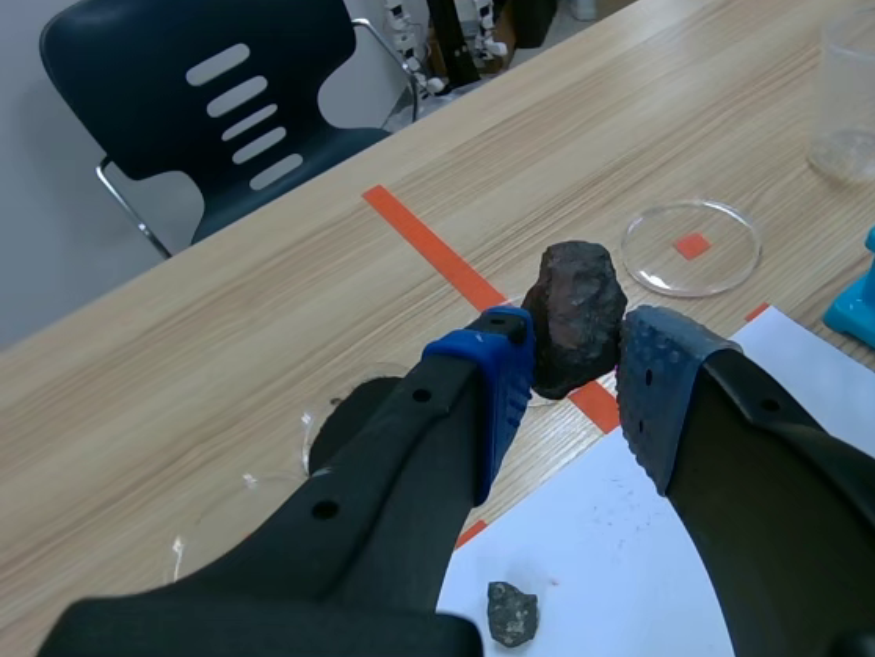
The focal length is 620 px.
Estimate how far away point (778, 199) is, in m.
0.44
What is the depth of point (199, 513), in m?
0.36
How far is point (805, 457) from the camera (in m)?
0.09
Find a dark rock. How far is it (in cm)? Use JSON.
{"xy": [513, 615], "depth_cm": 27.4}
